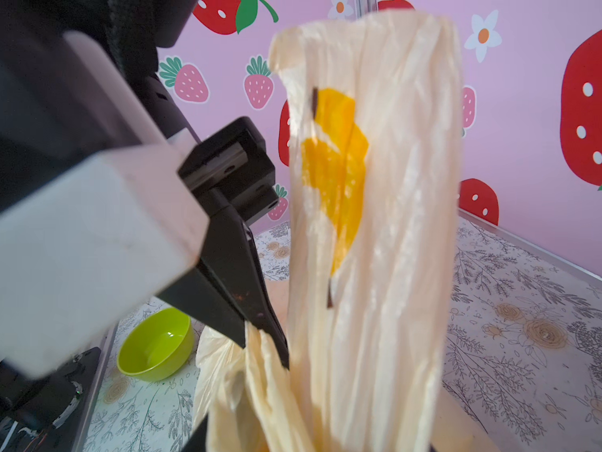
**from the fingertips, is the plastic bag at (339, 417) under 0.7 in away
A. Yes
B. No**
B.

